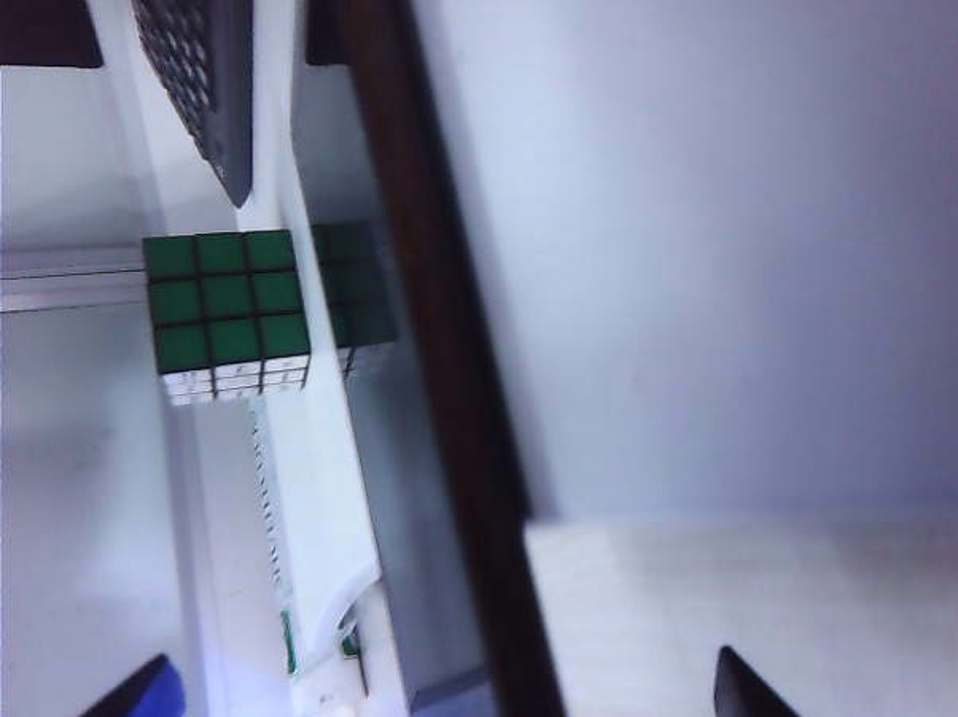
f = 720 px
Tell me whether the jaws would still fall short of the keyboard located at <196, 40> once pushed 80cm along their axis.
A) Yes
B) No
B) No
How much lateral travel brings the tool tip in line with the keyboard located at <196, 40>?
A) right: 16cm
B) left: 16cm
B) left: 16cm
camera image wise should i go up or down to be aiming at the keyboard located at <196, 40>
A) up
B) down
A) up
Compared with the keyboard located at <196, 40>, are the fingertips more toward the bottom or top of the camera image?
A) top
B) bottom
B) bottom
